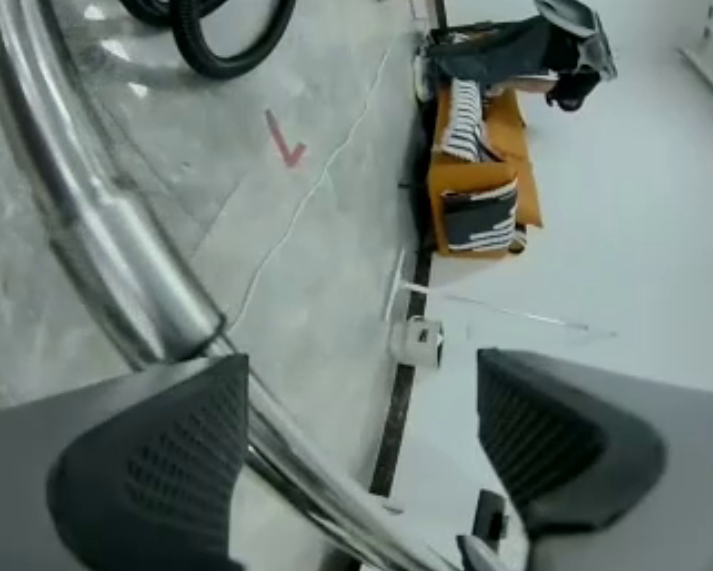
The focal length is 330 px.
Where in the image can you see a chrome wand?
[63,163]

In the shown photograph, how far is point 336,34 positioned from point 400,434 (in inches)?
65.77

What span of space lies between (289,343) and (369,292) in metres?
0.529

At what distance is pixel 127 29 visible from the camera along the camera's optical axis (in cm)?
30.7

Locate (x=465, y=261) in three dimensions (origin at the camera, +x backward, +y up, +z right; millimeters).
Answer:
(-1919, 128, 633)

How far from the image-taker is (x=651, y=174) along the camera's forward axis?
1.702m

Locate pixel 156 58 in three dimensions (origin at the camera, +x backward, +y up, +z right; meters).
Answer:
(-0.361, 0.305, -0.290)

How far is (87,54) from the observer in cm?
27.4

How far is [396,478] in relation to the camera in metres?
1.523

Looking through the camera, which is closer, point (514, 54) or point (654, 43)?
point (514, 54)

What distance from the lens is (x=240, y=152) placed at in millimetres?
564

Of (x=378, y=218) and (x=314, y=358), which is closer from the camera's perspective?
(x=314, y=358)

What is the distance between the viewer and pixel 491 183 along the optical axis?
1360mm

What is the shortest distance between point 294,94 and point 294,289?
46.2 centimetres

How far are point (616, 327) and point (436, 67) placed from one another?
175.6cm

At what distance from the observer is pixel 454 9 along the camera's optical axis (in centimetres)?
246.3

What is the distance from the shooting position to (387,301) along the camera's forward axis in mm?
1487

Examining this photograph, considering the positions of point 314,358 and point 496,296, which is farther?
point 496,296
